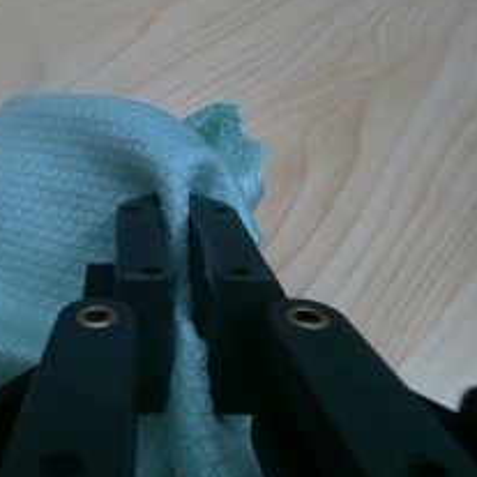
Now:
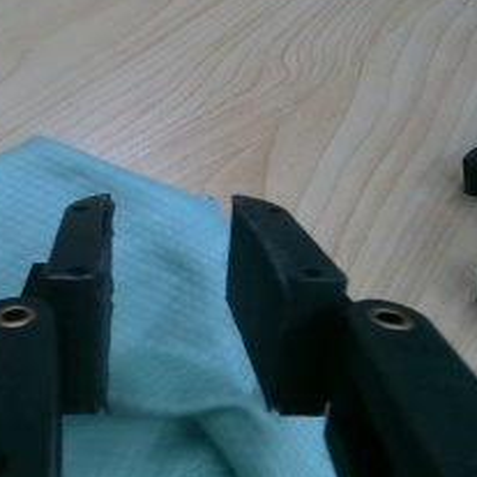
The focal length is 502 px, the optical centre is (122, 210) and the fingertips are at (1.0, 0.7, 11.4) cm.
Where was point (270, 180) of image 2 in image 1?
[364, 134]
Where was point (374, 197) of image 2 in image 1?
[460, 153]
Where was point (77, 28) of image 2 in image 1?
[191, 2]
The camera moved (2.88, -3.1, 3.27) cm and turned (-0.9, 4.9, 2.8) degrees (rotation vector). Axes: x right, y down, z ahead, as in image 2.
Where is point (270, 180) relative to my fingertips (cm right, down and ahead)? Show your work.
Same point in image 1: (364, 134)
Lens distortion: small
With the camera's turn undone = (364, 134) rotated by (0.9, -4.9, -2.8) degrees = (310, 118)
Parallax in y = 118 - 180 = -62 px
Pixels from centre = 118 - 210 = -92 px
Depth = (focal length * move down - pixels from centre * move ahead) / parallax = (502 * (-3.1) - (-92) * 3.27) / (-62) = (-1556.2 - (-300.84)) / (-62) = -1255.36 / (-62) = 20.2 cm
Right of the camera = (x - centre x) * depth / focal length = (270 - 122) * 20.2 / 502 = 6.0 cm
Down from the camera = (y - centre y) * depth / focal length = (180 - 210) * 20.2 / 502 = -1.2 cm
Offset = (right, down, depth) - fingertips = (6.0, -1.2, 20.2) - (1.0, 0.7, 11.4) = (5.0, -1.9, 8.8) cm
Between the fingers? no
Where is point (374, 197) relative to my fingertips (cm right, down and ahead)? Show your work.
Same point in image 1: (460, 153)
Lens distortion: small
With the camera's turn undone = (460, 153) rotated by (0.9, -4.9, -2.8) degrees = (398, 133)
Parallax in y = 133 - 197 = -64 px
Pixels from centre = 133 - 210 = -77 px
Depth = (focal length * move down - pixels from centre * move ahead) / parallax = (502 * (-3.1) - (-77) * 3.27) / (-64) = (-1556.2 - (-251.79)) / (-64) = -1304.41 / (-64) = 20.4 cm
Right of the camera = (x - centre x) * depth / focal length = (374 - 122) * 20.4 / 502 = 10.2 cm
Down from the camera = (y - centre y) * depth / focal length = (197 - 210) * 20.4 / 502 = -0.5 cm
Offset = (right, down, depth) - fingertips = (10.2, -0.5, 20.4) - (1.0, 0.7, 11.4) = (9.2, -1.2, 9.0) cm
Between the fingers? no
